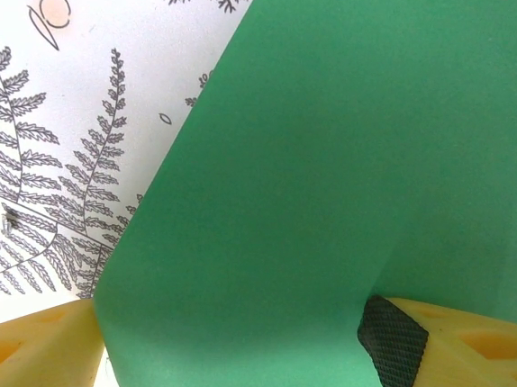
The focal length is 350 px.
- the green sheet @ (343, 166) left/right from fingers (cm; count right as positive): +2.3
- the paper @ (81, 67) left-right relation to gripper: left
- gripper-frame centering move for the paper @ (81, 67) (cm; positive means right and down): -3.7, -6.1
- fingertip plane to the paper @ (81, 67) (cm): 1.4
